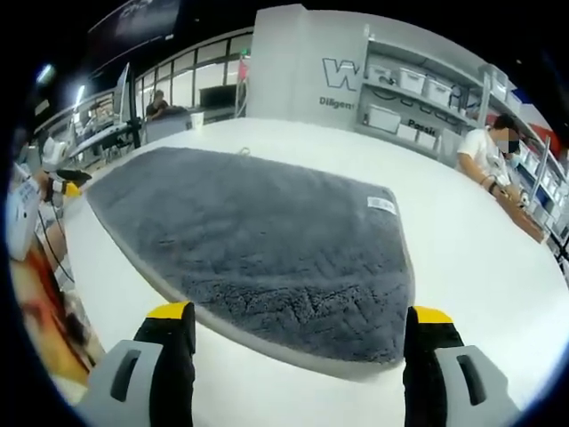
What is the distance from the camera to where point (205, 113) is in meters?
2.11

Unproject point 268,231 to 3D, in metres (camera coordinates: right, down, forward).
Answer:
(-0.028, 0.011, 0.209)

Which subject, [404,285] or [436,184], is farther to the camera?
[436,184]

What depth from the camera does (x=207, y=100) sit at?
2878mm

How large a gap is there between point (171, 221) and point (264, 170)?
0.666 feet

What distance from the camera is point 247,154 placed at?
0.43 metres

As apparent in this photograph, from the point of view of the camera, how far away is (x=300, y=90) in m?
2.26

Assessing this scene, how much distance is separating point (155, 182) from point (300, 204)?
0.28 metres

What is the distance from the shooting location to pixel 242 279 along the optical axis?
0.495ft

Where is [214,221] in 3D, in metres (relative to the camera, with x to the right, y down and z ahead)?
(-0.097, -0.001, 0.214)

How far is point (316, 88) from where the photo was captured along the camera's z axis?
7.197ft

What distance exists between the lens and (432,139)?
5.596 feet

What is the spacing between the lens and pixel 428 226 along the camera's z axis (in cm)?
26.0

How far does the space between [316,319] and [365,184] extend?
11.38 inches

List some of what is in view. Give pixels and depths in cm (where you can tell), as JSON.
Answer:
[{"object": "seated person", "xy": [489, 160]}, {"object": "white label", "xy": [381, 205], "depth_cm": 28.4}]

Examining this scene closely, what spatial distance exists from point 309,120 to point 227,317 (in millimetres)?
2861

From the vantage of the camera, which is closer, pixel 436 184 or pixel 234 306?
pixel 234 306

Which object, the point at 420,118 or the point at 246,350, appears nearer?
the point at 246,350
